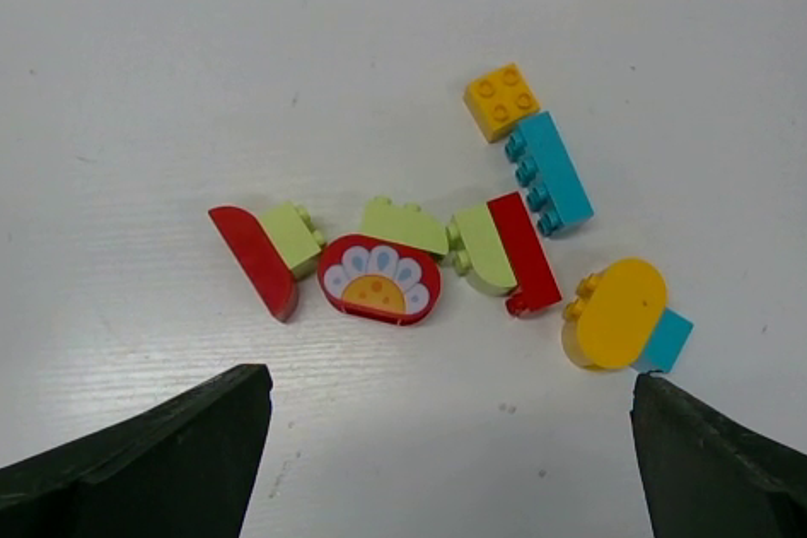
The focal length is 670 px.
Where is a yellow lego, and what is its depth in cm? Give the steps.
Pixel: (287, 222)
Edge pixels: (276, 207), (313, 263)
Size in the image = √((313 - 276)² + (263 - 207)²) = 67 px
True size ≈ 3.4 cm
Distance from the camera = focal length × true size / size in the image = 670 × 3.4 / 67 = 34.0 cm
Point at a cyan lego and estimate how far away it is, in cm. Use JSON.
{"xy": [669, 337], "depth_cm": 36.1}
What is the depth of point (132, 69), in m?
0.368
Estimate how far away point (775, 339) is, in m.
0.403
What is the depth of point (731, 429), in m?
0.107
